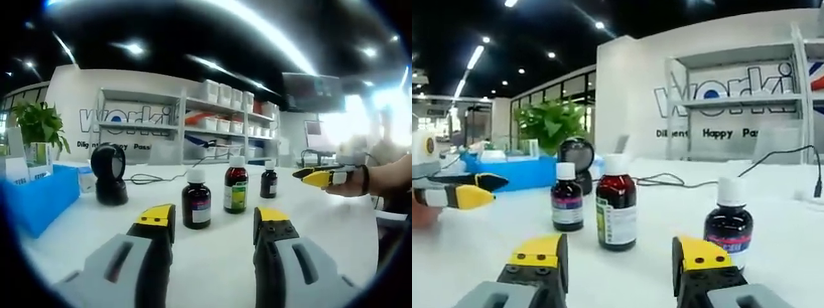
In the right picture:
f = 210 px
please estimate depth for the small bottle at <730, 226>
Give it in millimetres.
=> 154 millimetres.
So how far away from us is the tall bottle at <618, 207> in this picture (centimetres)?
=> 22.6 centimetres.
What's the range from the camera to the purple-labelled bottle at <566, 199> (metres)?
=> 0.281 metres.
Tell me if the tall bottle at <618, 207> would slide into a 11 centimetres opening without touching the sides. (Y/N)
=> Y.
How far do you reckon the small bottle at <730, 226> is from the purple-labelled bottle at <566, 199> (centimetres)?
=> 21.4 centimetres.
